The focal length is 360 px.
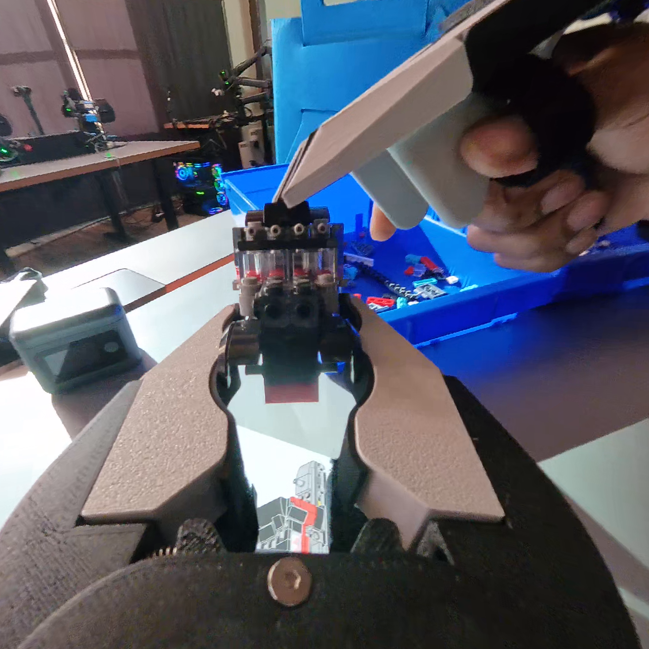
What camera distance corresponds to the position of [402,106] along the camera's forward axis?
0.11 m

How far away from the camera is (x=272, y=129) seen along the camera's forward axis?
172.26 inches

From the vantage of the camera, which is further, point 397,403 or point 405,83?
point 405,83

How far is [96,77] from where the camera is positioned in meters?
3.09

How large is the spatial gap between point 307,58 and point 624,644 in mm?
679

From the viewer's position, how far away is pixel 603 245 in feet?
1.50

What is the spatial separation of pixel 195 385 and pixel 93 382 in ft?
0.79

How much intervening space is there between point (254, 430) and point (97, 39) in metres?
4.27

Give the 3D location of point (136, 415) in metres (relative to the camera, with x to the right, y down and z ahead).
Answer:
(-0.044, 0.021, 0.077)

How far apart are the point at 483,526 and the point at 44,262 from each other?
341.5 centimetres

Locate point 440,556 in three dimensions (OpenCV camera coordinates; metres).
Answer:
(0.018, 0.038, 0.058)

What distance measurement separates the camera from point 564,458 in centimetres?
22.1

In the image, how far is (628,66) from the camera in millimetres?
133

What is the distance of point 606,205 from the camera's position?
166 mm

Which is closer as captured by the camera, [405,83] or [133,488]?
[133,488]

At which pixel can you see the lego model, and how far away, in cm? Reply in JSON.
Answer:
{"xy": [287, 283], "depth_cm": 10.8}

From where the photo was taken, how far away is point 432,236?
415 mm

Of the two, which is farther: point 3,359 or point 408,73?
point 3,359
